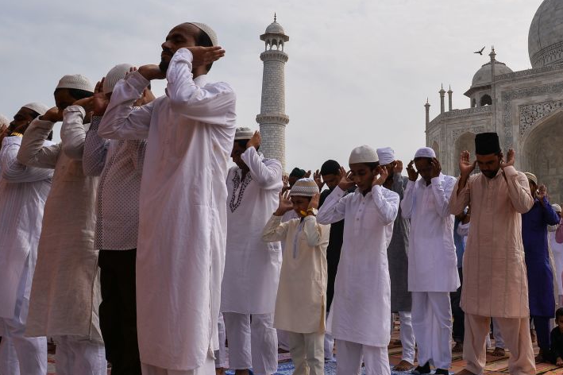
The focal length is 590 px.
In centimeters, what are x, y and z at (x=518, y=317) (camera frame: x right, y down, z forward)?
(153, 84, 373)

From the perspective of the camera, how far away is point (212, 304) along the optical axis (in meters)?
2.24

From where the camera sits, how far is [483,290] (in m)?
3.88

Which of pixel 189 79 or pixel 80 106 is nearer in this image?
pixel 189 79

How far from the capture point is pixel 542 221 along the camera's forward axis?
465 cm

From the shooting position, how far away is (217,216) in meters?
2.24

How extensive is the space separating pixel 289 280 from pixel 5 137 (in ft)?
5.93

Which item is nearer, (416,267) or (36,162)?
(36,162)

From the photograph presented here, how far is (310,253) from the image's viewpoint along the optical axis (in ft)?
11.6

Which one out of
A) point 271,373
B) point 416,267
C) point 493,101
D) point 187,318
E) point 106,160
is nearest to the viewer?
point 187,318

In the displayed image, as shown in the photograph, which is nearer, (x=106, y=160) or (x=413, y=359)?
(x=106, y=160)

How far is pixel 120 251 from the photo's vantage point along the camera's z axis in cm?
248

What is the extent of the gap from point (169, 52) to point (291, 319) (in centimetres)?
171

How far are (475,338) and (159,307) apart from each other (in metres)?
2.69

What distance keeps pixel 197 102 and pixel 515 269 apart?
261 centimetres

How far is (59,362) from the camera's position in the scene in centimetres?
289

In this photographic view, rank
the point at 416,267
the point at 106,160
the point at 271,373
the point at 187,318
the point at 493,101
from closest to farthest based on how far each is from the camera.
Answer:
the point at 187,318 → the point at 106,160 → the point at 271,373 → the point at 416,267 → the point at 493,101

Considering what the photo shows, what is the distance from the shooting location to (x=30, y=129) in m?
3.08

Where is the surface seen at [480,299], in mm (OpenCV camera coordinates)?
(1336, 754, 3878)

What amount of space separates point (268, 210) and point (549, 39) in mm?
27403

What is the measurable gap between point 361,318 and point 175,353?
1.25m

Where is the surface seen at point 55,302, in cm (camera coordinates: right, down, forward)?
(-102, 52, 277)

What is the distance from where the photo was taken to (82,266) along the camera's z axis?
9.32 ft
